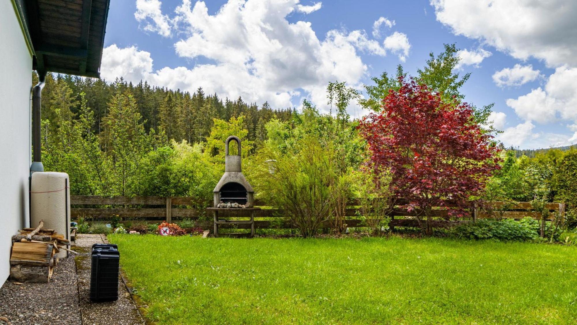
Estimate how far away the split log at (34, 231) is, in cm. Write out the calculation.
Endpoints: (42, 221), (26, 240)
Physical span: about 33.8 cm
Span in the image = sqrt((42 - 26)^2 + (240 - 221)^2) = 25 px
Focal length: about 340 px
Distance from the camera = focal length * physical span / span in the image = 340 * 33.8 / 25 = 459.7 cm
